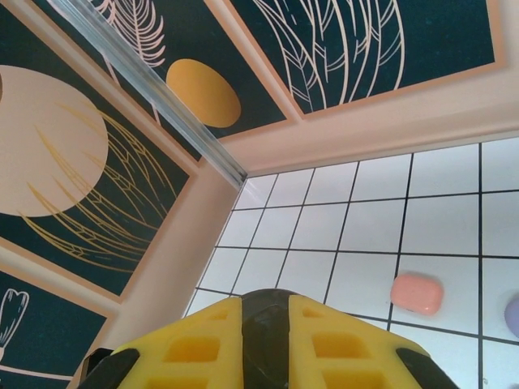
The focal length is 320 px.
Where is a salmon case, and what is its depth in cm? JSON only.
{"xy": [417, 294], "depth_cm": 40.1}
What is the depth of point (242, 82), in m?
0.621
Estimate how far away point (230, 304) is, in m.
0.085
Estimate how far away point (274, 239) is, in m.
0.634
